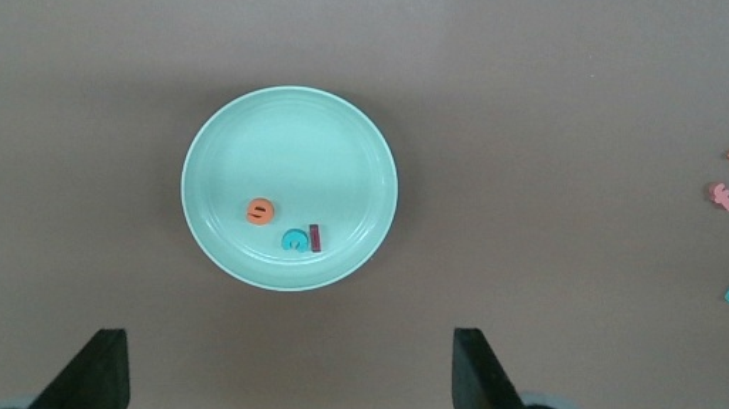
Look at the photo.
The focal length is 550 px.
Q: For a two-finger grasp, how wide is the plate near (292, 146)?
A: About 7.8 inches
